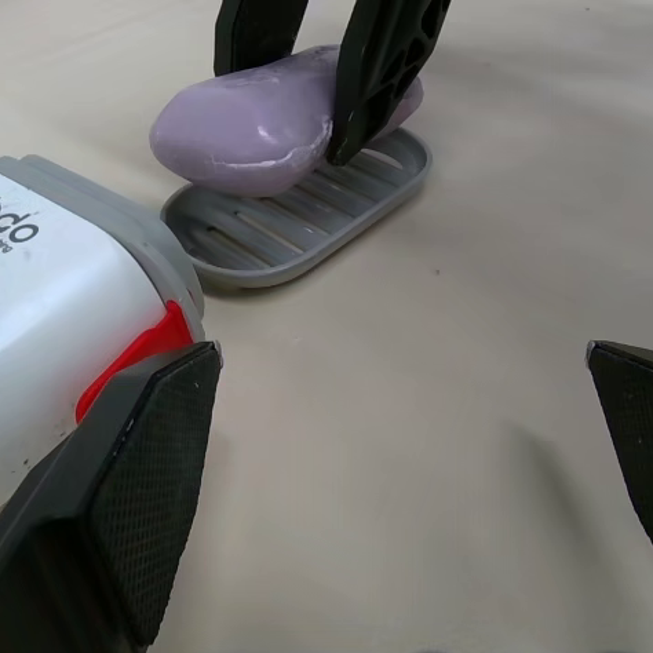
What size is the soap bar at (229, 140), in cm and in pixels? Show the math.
Real span ~ 4.8 cm
Opposite edges: (160, 162), (332, 109)
Span in pixels = sqrt((332 - 160)**2 + (162 - 109)**2) = 180 px
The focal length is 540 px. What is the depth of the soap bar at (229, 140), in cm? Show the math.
Distance = focal length * real span / span in pixels = 540 * 4.8 / 180 = 14.4 cm
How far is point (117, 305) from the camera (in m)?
0.112
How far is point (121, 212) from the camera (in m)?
0.121
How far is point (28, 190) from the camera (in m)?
0.124
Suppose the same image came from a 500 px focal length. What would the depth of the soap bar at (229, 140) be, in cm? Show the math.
Distance = focal length * real span / span in pixels = 500 * 4.8 / 180 = 13.3 cm
